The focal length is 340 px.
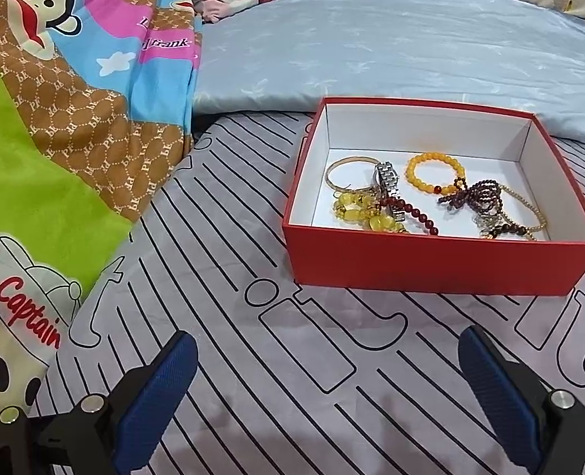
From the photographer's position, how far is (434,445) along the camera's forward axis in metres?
0.169

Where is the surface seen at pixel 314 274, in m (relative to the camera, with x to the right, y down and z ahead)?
(0.016, 0.027, 0.246)

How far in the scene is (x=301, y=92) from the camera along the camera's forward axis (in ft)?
1.324

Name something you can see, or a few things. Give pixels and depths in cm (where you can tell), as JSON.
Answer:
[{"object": "gold bangle", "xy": [350, 175]}, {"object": "silver watch", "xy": [389, 183], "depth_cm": 29.8}, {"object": "dark red bead strand", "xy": [472, 197]}, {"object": "orange bead bracelet", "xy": [430, 172]}, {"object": "bed", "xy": [325, 455], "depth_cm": 17.7}, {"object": "pale blue quilt", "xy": [436, 56], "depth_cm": 45.3}]

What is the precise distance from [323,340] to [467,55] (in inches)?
20.39

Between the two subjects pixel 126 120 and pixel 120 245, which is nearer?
pixel 120 245

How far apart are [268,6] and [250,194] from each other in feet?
2.437

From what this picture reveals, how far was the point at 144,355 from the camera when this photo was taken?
0.233 meters

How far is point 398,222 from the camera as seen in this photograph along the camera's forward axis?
0.286m

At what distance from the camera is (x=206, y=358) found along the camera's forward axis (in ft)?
0.750

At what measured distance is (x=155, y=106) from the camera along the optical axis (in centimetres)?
42.6

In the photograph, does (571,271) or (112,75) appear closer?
(571,271)

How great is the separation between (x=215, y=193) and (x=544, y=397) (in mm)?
326

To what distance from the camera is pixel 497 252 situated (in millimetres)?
188

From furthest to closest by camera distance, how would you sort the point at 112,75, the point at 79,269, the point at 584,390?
1. the point at 112,75
2. the point at 79,269
3. the point at 584,390

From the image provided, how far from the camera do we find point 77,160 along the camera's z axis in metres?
0.349

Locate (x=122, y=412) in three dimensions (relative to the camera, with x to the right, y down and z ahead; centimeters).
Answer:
(-4.1, 4.1, 6.6)

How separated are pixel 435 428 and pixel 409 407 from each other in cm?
2.2
